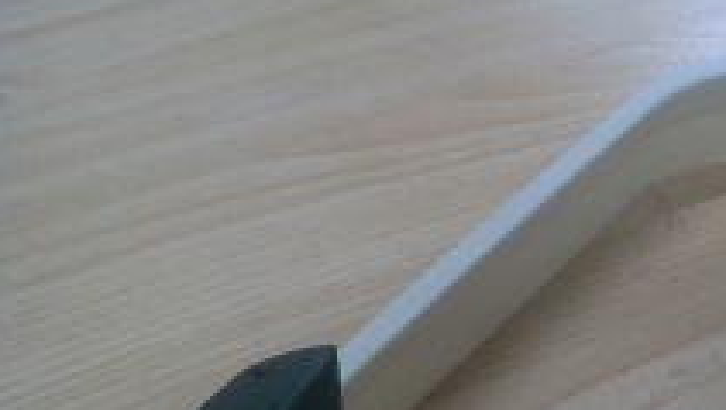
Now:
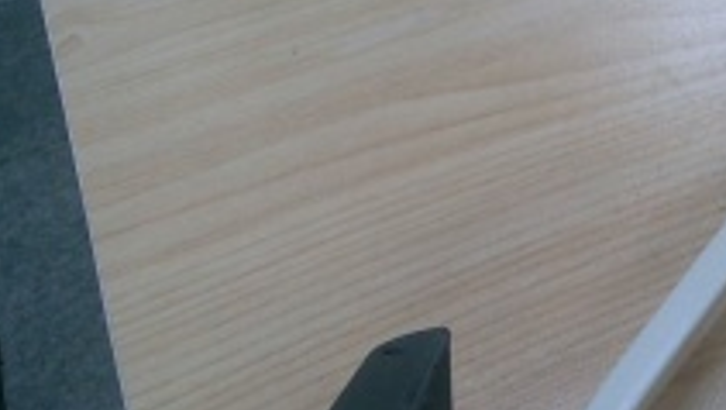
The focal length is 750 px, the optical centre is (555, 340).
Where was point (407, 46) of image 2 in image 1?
[274, 115]
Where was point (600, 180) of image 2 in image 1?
[406, 233]
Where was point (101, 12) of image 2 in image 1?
[28, 77]
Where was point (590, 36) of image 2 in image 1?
[427, 112]
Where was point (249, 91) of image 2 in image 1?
[136, 148]
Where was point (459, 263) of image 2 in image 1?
[276, 296]
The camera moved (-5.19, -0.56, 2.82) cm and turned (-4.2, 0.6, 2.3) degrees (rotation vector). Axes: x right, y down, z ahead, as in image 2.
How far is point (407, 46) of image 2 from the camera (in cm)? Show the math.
Same point in image 1: (274, 115)
Lens distortion: small
With the camera's turn undone = (274, 115) rotated by (4.2, -0.6, -2.3) degrees = (248, 65)
Disparity in x = 248 − 407 = -159 px
Pixels from centre = 248 − 555 = -307 px
Depth = (focal length × move right − pixels from centre × move ahead) ÷ disparity = (750 × (-5.19) − (-307) × 2.82) ÷ (-159) = (-3892.5 − (-865.74)) ÷ (-159) = -3026.76 ÷ (-159) = 19.0 cm
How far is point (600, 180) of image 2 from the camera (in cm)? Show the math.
Same point in image 1: (406, 233)
Lens distortion: small
With the camera's turn undone = (406, 233) rotated by (4.2, -0.6, -2.3) degrees = (390, 182)
Disparity in x = 390 − 600 = -210 px
Pixels from centre = 390 − 555 = -165 px
Depth = (focal length × move right − pixels from centre × move ahead) ÷ disparity = (750 × (-5.19) − (-165) × 2.82) ÷ (-210) = (-3892.5 − (-465.3)) ÷ (-210) = -3427.2 ÷ (-210) = 16.3 cm
